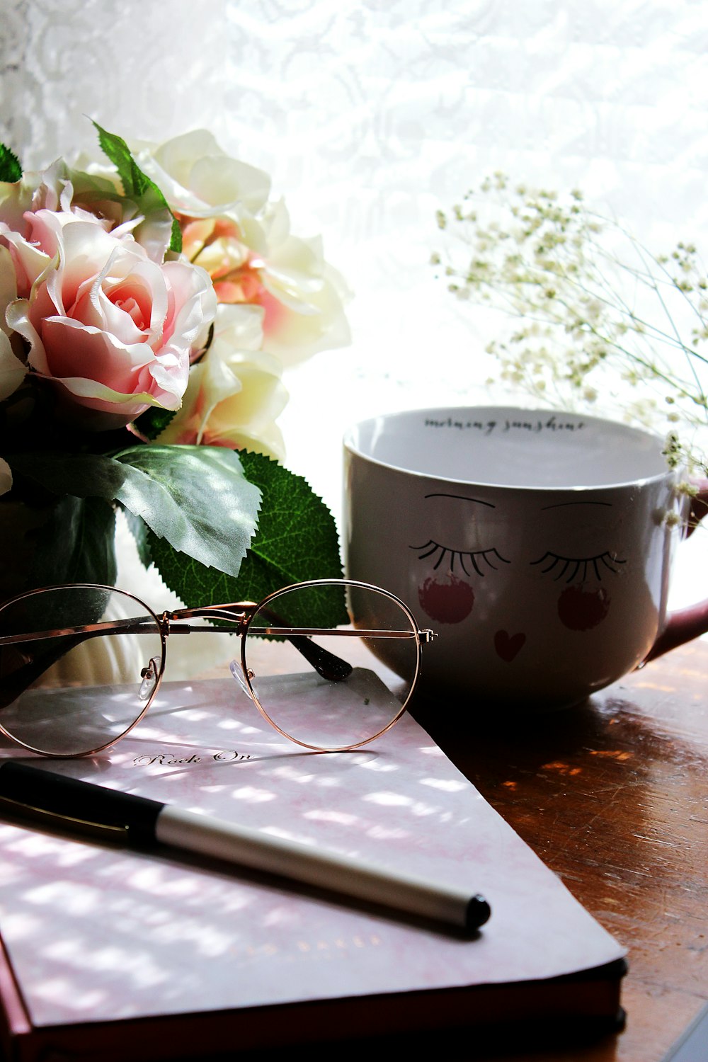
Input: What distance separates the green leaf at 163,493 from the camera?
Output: Approx. 38.1 cm
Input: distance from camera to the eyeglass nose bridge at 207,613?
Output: Approx. 40.5 cm
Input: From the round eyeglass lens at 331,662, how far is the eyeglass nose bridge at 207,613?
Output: Approx. 4.3 cm
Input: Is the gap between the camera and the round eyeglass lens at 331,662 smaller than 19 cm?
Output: No
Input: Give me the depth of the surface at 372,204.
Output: Approx. 56.7 cm
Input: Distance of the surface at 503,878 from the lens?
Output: Approx. 32.9 cm
